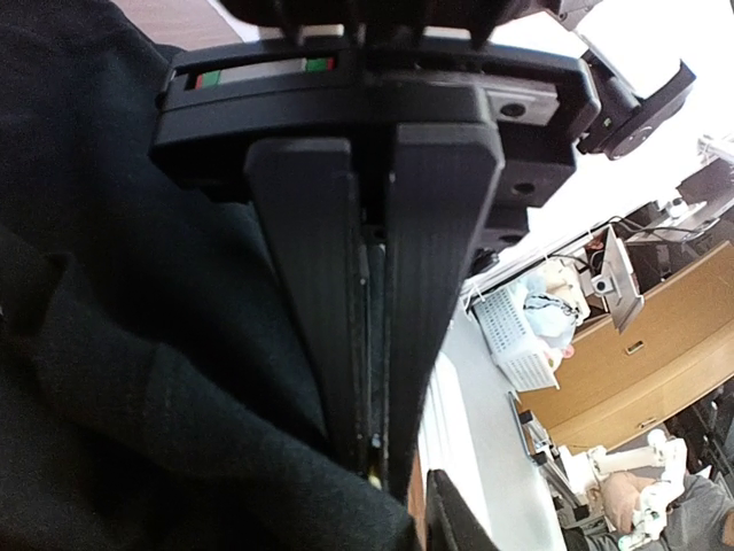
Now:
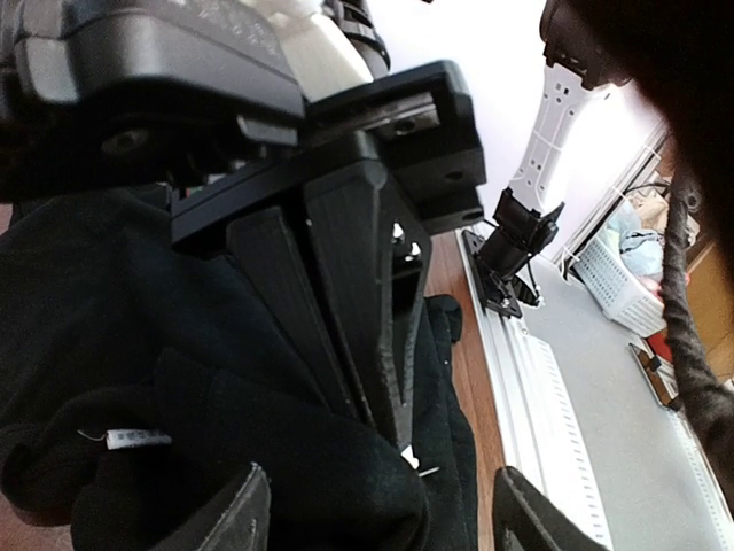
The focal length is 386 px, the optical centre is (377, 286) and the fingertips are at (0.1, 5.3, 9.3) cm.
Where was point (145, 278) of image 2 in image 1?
[107, 115]
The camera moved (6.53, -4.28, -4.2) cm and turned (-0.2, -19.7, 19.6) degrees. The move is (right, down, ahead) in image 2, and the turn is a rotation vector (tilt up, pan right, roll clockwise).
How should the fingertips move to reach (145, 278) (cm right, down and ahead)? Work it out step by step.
In image 1: (107, 115)
Lens distortion: too large to triangulate
Depth ~ 25.4 cm
Right of the camera ~ -17.4 cm
Down from the camera ~ -0.6 cm
Offset = (right, down, depth) - fingertips = (-17.4, -0.6, 25.4) - (0.1, 5.3, 9.3) = (-17.5, -5.9, 16.1) cm
If I closed now, would that point be between the fingertips? no
